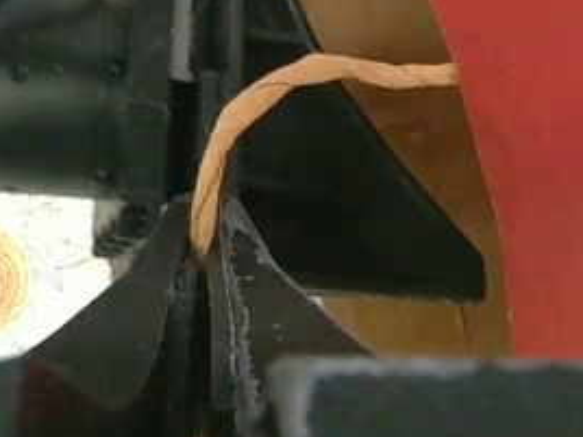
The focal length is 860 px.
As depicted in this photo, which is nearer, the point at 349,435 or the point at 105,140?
the point at 349,435

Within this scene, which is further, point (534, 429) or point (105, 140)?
point (105, 140)

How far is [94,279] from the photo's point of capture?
313mm

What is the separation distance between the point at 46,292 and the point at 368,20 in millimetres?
154

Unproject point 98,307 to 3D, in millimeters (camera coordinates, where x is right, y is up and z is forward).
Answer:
(-21, -10, 94)

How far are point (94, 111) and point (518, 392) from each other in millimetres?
163

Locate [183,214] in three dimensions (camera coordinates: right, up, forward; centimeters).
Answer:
(-1.7, 0.1, 13.0)

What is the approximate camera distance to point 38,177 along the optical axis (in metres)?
0.194

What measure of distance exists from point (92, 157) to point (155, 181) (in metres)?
0.021

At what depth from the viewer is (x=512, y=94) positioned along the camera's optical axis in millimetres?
194

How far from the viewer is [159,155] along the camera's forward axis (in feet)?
0.586

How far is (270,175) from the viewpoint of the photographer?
19.9 cm

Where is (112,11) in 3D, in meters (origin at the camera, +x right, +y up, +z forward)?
(-0.042, 0.048, 0.192)

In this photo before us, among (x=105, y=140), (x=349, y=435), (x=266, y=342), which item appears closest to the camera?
(x=349, y=435)

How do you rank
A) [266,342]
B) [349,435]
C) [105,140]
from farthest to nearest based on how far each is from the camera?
[105,140], [266,342], [349,435]

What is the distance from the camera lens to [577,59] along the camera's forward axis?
197 mm

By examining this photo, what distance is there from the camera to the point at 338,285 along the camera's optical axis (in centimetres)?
20.2

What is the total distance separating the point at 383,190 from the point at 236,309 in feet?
0.385

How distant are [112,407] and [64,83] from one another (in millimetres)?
153

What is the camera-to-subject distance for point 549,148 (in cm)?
19.1

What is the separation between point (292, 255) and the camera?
0.651 feet
